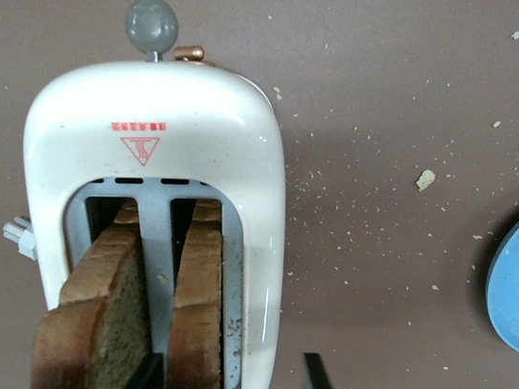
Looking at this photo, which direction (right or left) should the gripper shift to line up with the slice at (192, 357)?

left

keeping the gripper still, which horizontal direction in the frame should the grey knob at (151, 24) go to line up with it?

right

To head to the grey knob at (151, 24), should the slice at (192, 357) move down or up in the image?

up

